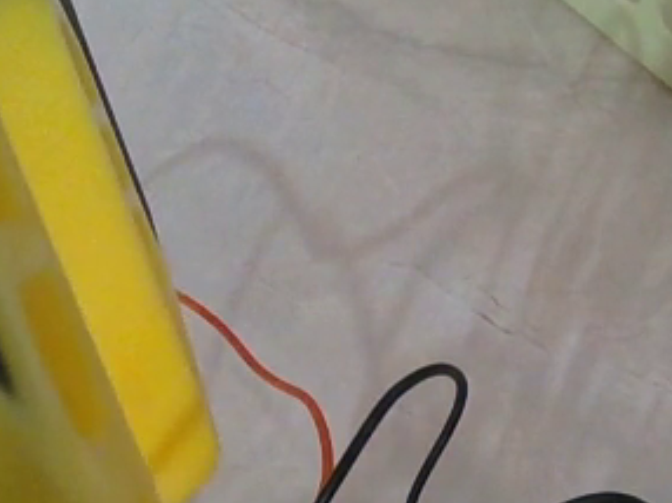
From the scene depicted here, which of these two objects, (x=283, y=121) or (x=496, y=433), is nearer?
(x=496, y=433)

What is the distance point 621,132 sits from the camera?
218 mm

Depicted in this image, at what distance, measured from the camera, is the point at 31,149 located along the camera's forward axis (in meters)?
0.11

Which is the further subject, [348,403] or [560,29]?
[560,29]

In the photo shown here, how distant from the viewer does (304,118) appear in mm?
235

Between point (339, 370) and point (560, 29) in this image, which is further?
point (560, 29)

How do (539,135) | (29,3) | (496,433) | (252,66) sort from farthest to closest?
(252,66), (539,135), (496,433), (29,3)

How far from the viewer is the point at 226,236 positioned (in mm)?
218

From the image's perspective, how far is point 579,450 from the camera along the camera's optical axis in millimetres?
176

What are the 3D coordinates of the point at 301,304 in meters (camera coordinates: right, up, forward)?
(-0.007, -0.012, 0.205)

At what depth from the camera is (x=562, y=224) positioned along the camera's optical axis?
207 mm

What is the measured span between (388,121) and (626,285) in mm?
73

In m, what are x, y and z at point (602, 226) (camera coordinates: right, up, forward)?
(0.060, 0.006, 0.205)

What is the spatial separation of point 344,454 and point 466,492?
2.6cm

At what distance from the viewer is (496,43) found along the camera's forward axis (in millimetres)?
240

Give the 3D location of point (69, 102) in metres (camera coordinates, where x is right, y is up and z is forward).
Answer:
(-0.029, 0.016, 0.107)

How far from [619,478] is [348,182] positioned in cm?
9.4

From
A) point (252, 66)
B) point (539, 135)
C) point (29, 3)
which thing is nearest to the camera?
point (29, 3)

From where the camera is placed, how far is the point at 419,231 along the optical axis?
0.693 feet

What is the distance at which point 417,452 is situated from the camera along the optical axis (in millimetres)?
182

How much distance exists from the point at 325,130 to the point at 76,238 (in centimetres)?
13.1

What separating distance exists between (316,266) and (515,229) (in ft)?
0.15

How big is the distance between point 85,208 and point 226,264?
0.350 ft
